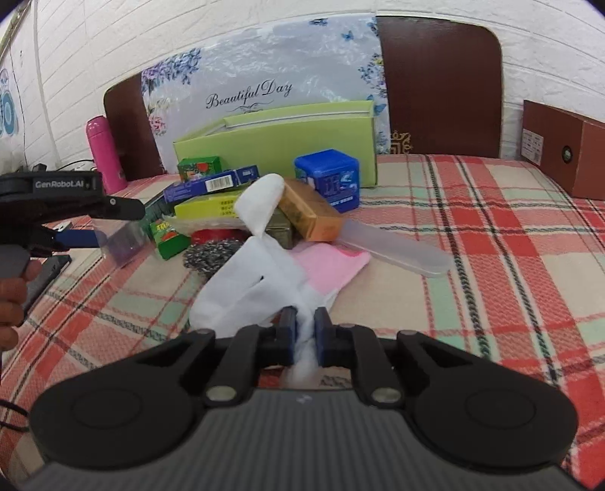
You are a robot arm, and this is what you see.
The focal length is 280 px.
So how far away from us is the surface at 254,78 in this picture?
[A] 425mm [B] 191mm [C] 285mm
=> [A] 425mm
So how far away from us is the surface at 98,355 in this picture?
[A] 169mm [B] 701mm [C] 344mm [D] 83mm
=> [A] 169mm
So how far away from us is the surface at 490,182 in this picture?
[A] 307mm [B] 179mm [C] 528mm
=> [A] 307mm
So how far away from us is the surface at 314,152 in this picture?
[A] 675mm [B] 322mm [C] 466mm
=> [B] 322mm
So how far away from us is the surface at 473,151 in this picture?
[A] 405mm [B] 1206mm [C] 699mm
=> [A] 405mm
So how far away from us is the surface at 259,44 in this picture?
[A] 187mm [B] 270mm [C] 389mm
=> [C] 389mm
